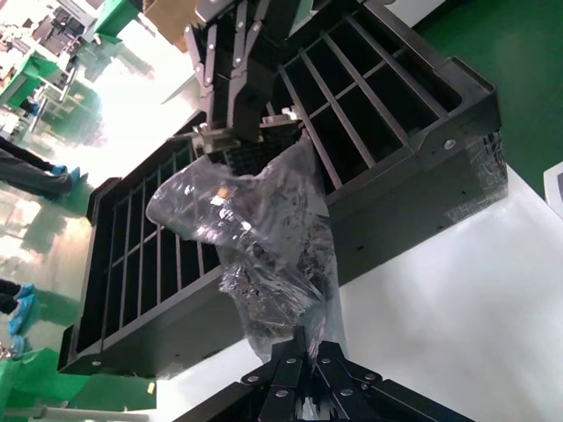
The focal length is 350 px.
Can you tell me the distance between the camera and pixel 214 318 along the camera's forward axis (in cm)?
42.6

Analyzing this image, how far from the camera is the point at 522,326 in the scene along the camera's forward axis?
0.32m

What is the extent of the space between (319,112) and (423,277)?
0.23 m

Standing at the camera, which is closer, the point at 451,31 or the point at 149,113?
the point at 451,31

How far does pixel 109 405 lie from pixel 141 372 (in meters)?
1.47

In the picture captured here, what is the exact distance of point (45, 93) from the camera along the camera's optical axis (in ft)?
19.07

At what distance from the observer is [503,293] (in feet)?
1.13

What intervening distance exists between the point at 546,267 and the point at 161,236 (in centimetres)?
46.9

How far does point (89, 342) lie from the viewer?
1.543 ft

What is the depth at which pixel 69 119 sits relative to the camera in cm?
474.0

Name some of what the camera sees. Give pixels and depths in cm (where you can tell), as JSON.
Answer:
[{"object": "black container", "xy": [378, 132], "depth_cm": 40.3}, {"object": "packaging", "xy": [263, 237]}]

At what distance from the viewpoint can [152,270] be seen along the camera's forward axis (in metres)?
0.50

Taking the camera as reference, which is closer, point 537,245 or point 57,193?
point 537,245

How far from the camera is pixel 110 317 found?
0.50 m

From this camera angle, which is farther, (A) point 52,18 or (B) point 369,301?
(A) point 52,18

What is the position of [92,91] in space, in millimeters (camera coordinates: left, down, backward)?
(2600, -1633, -4755)

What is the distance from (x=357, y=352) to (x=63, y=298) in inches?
103.76

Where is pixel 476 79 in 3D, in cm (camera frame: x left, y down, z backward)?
(-16.1, -10.7, -28.0)
